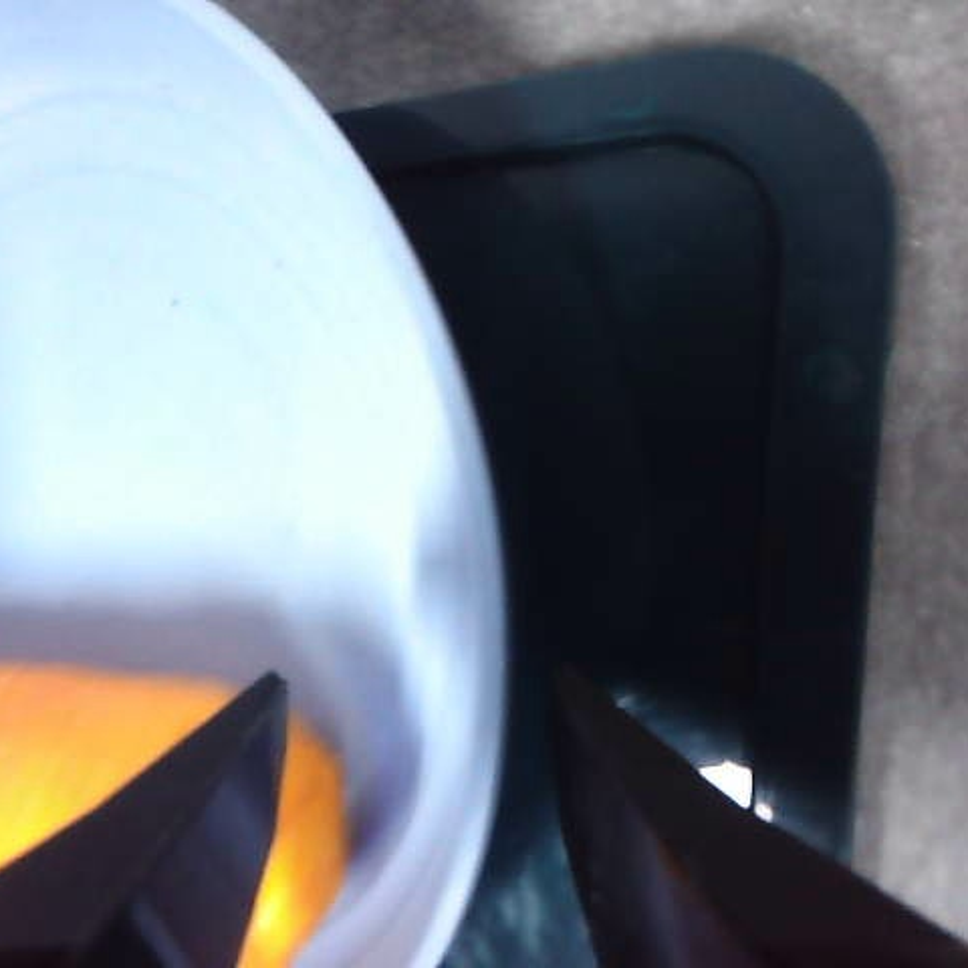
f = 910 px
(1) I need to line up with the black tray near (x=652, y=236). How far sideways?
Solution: 3.1 cm to the right
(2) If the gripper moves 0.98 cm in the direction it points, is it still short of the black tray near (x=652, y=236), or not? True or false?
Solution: True
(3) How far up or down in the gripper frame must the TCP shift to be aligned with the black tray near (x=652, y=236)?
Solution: 5.8 cm up
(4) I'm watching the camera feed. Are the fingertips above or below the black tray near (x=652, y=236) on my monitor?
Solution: Below
